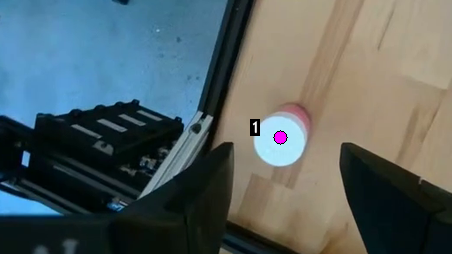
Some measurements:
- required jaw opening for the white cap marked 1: 4.1 cm
